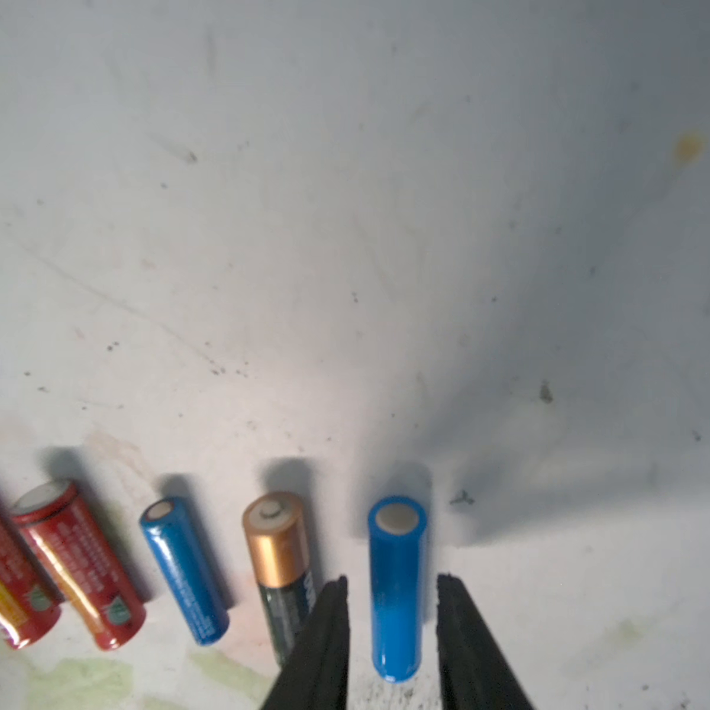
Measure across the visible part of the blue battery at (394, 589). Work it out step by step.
Actual span ≈ 1.3 cm
Edges: (371, 589), (422, 589)
Span in pixels = 422 - 371 = 51 px
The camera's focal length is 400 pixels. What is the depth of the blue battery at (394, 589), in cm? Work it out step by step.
Depth = focal length * actual span / span in pixels = 400 * 1.3 / 51 = 10.2 cm
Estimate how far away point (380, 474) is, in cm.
9.8
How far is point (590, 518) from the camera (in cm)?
9.7
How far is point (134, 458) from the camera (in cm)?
10.2
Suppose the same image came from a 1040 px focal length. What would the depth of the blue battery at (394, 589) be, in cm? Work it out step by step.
Depth = focal length * actual span / span in pixels = 1040 * 1.3 / 51 = 26.5 cm
